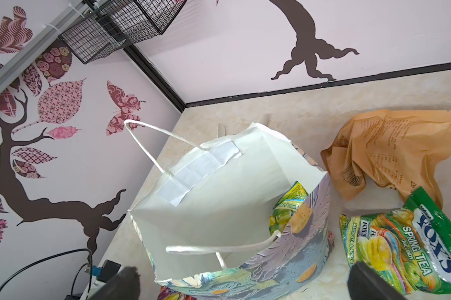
<question>Starting at the middle of the photo, does the path to the green-yellow snack pouch located at <408, 242> head towards or away from the right border?
A) towards
B) away from</question>
<answer>A</answer>
<question>Hit the green-yellow snack pouch located at <408, 242> from its right side, as seen in the image: would it move toward the picture's middle?
A) no
B) yes</question>
<answer>B</answer>
